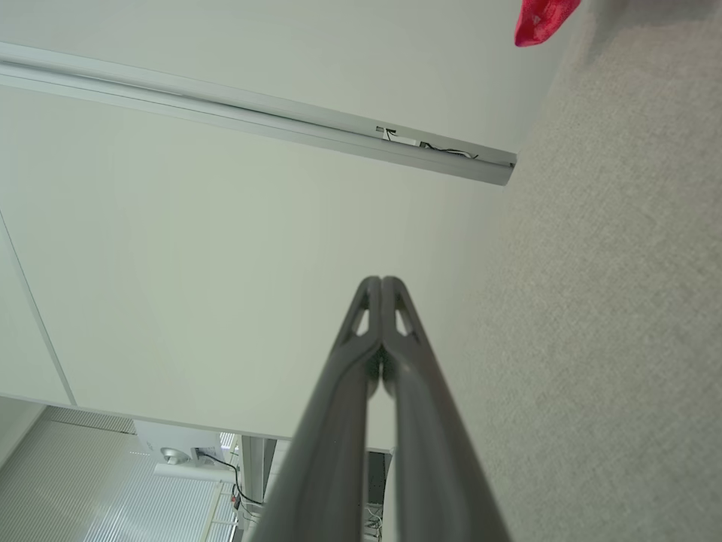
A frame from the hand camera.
Query: Give me the range from the camera to point column 492, row 296. Use a full sentence.
Result: The range from the camera to point column 492, row 296 is 356 mm.
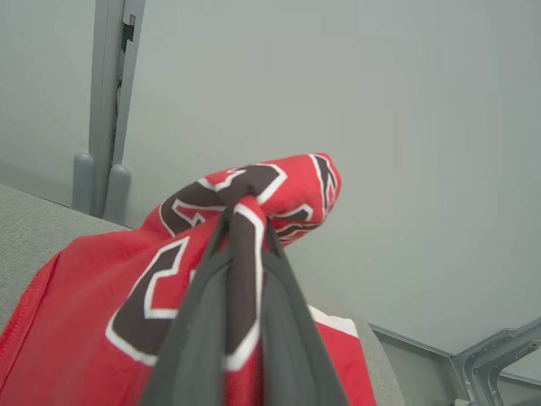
Query: Give me the range from the camera to point column 448, row 374. Use a full sentence.
Result: The range from the camera to point column 448, row 374 is 743 mm.
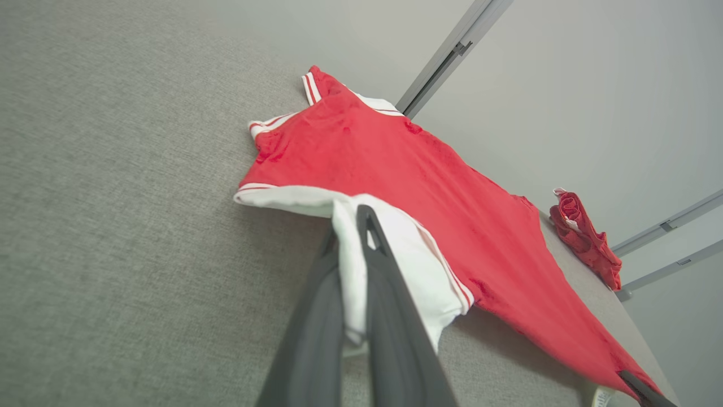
Query: Give me the range from the camera to point column 103, row 314. Use a full sentence.
Result: The range from the camera to point column 103, row 314 is 117 mm.
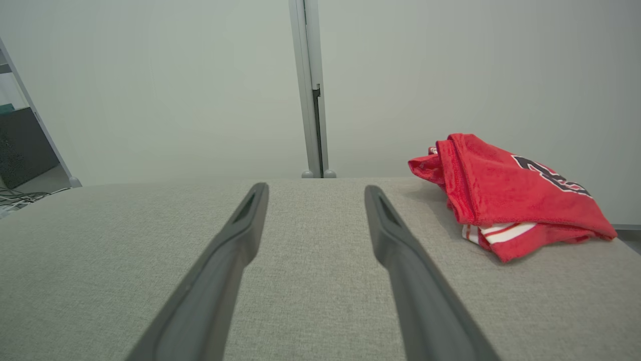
Query: Give me the range from the camera to point column 118, row 114. Use a full sentence.
Result: The range from the camera to point column 118, row 114 is 800 mm.
